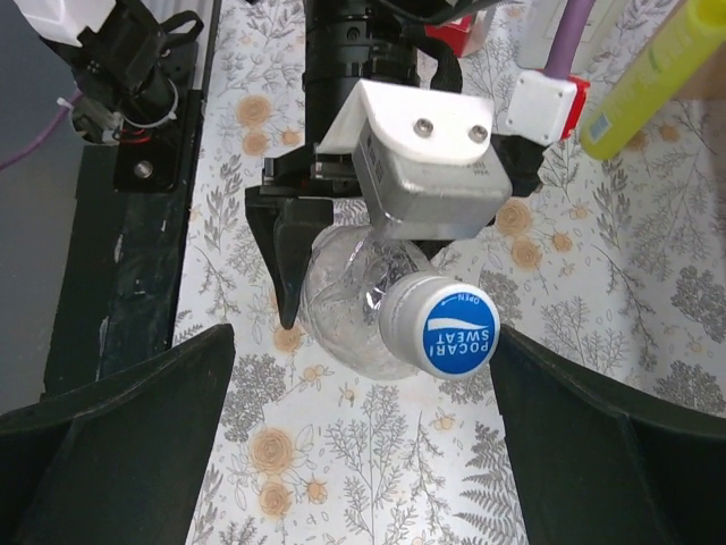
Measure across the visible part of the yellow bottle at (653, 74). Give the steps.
True size ≈ 4.1 cm
Edges: (637, 59), (674, 93)
Apparent size = √((674 − 637)² + (93 − 59)²) = 50 px
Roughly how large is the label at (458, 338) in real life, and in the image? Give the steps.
True size ≈ 2.4 cm
Edges: (450, 372), (469, 293)
Apparent size = √((469 − 450)² + (372 − 293)²) = 81 px
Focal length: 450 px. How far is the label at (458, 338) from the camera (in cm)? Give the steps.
Distance from the camera = focal length × true size / apparent size = 450 × 2.4 / 81 = 13.3 cm
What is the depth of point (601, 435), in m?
0.077
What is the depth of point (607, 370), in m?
0.416
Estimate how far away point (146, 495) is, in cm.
9.1
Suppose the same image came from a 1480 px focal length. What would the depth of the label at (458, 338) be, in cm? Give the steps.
Distance from the camera = focal length × true size / apparent size = 1480 × 2.4 / 81 = 43.9 cm
